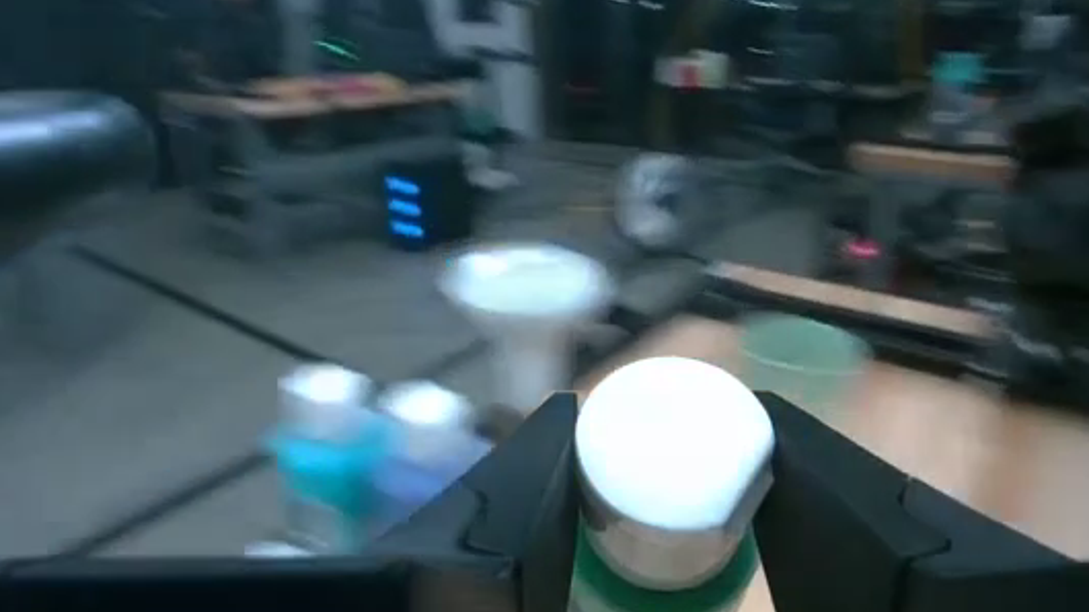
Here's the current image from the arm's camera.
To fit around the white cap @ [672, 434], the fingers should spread 2.5 cm.
